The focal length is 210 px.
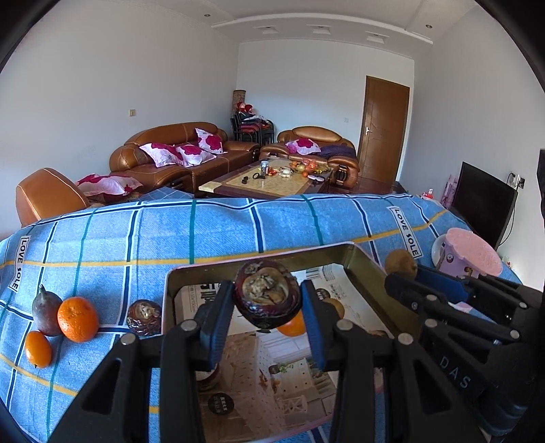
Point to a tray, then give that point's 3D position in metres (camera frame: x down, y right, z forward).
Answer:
(293, 327), at (0.077, 0.022, 0.158)

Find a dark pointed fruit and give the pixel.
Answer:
(46, 313)

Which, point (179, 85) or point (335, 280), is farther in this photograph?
point (179, 85)

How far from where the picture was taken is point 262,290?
103mm

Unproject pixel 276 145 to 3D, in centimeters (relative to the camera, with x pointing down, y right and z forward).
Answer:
(-140.7, 16.3, 315.6)

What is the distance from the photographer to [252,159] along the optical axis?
122.12 inches

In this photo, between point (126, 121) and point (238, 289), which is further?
point (126, 121)

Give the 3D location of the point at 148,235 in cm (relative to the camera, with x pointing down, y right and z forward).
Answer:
(0.4, -14.0, 21.9)

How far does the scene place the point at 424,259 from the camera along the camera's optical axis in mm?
257

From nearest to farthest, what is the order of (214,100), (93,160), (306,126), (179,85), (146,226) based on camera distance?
(146,226)
(93,160)
(179,85)
(214,100)
(306,126)

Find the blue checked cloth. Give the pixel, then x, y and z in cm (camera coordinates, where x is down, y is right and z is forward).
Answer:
[238,225], at (-0.9, -3.2, 24.2)

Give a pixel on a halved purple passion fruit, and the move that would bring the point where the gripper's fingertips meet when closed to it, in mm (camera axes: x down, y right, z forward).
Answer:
(267, 296), offset (-3, 1, -29)

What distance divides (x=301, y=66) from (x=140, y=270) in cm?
442.3

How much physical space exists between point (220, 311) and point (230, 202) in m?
0.211

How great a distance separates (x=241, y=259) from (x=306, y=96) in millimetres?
4186

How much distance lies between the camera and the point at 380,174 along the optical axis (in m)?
3.620

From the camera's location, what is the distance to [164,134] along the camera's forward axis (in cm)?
217.1

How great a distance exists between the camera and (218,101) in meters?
3.266

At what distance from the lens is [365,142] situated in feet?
11.309

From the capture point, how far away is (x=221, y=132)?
125.33 inches

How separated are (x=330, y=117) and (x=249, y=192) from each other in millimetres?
3118
